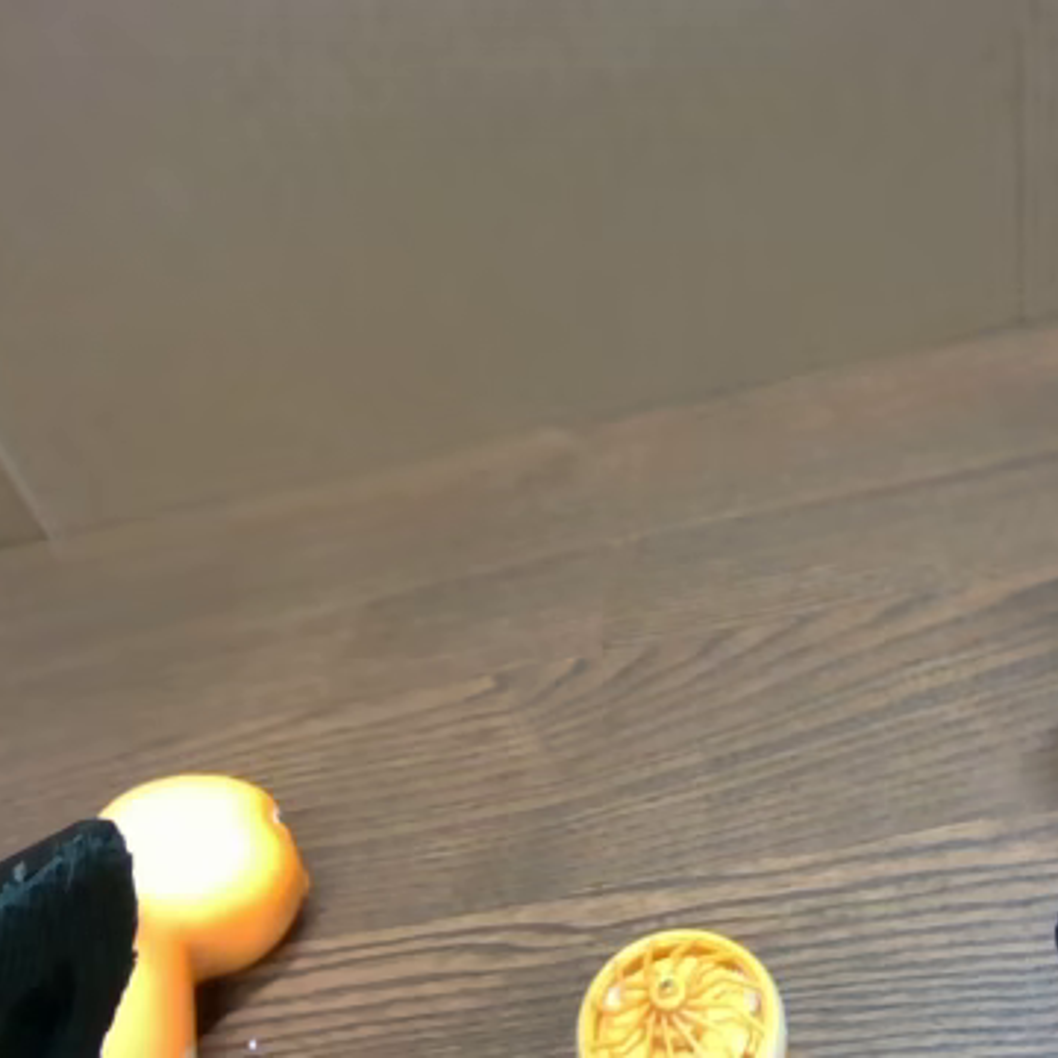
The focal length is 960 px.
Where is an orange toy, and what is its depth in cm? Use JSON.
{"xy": [221, 880], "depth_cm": 27.9}
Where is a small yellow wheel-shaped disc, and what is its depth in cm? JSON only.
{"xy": [683, 994], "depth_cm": 23.7}
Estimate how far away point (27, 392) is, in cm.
59.9
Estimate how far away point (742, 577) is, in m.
0.426
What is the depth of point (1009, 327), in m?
0.590
